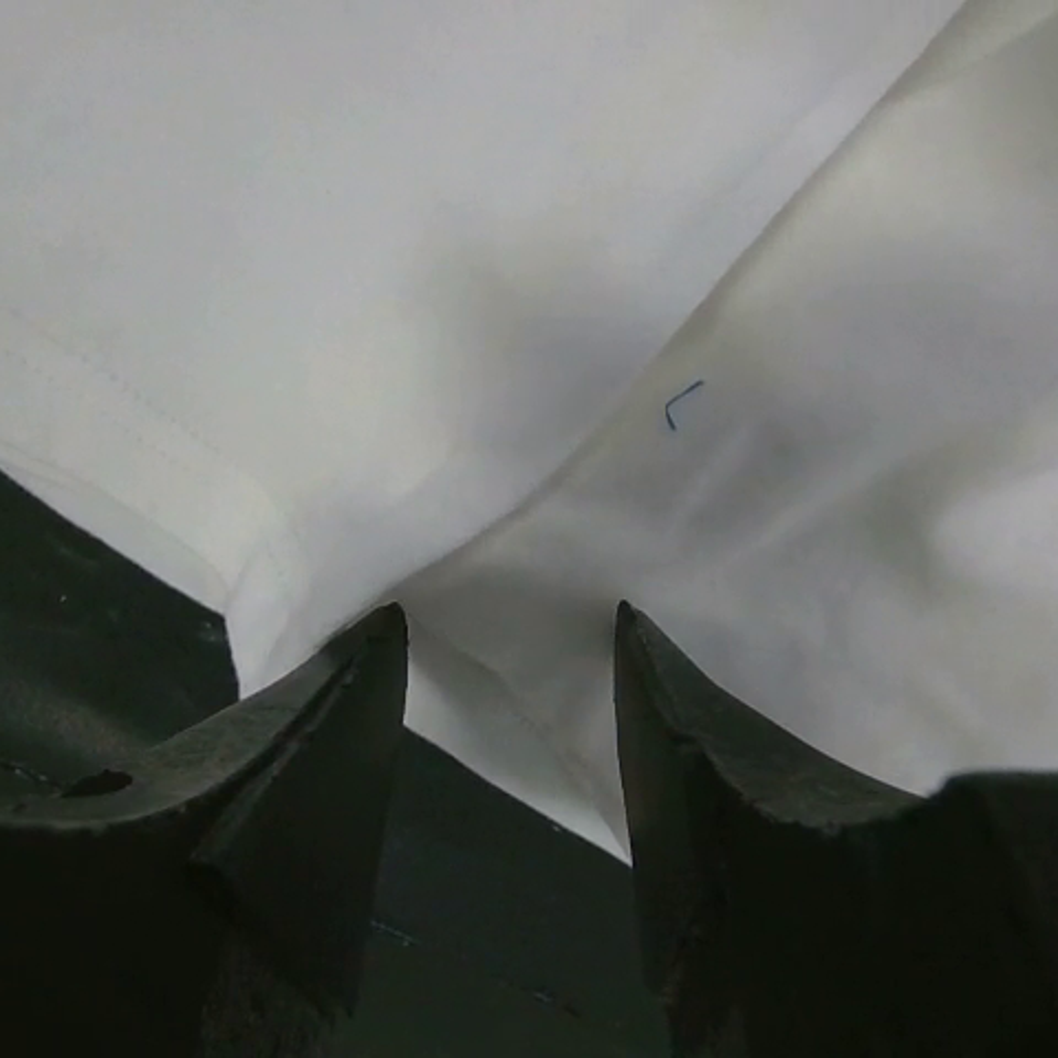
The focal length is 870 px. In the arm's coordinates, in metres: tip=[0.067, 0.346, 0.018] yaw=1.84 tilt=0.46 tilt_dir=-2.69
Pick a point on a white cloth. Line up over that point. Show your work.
White cloth: pixel (283, 285)
Going straight down, the gripper lands at: (511, 615)
Offset right in the picture ≈ -0.035 m
Offset up in the picture ≈ 0.057 m
Picture right, in the arm's axes = (cos(yaw), sin(yaw)) = (cos(1.84), sin(1.84)) = (-0.266, 0.964)
Picture up, in the arm's axes = (-sin(yaw), cos(yaw)) = (-0.964, -0.266)
Move = offset right · picture right + offset up · picture up = -0.035 · (-0.266, 0.964) + 0.057 · (-0.964, -0.266) = (-0.046, -0.049) m
New position = tip + move = (0.067, 0.346) + (-0.046, -0.049) = (0.021, 0.297) m
Length of the move = √((-0.046)² + (-0.049)²) = 0.067 m
Lined up already (within 0.02 m)? 0.067 ≥ 0.02, so no
